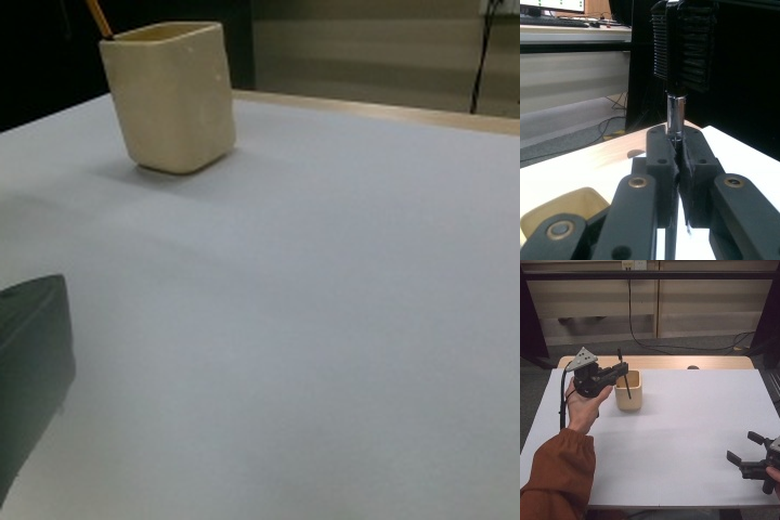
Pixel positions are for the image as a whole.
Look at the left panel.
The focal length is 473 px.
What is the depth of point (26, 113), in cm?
86.7
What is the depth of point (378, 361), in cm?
21.2
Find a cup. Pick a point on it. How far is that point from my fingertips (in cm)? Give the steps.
Where the fingertips would meet: pixel (291, 286), depth ≈ 11.2 cm
Cup: pixel (169, 96), depth ≈ 36.5 cm
Ahead = object depth - fingertip depth = 36.5 - 11.2 = 25.3 cm
Right of the fingertips ≈ -7.5 cm
Down from the fingertips ≈ -13.3 cm
Distance = √(ahead² + right² + down²) = √(25.3² + (-7.5)² + (-13.3)²) = 29.6 cm
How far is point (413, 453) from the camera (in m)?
0.173
